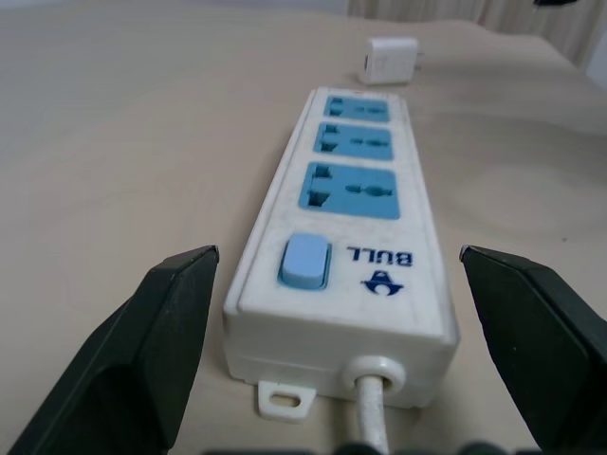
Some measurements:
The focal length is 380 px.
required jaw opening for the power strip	6 centimeters
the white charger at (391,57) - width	4 centimeters
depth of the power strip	9 centimeters
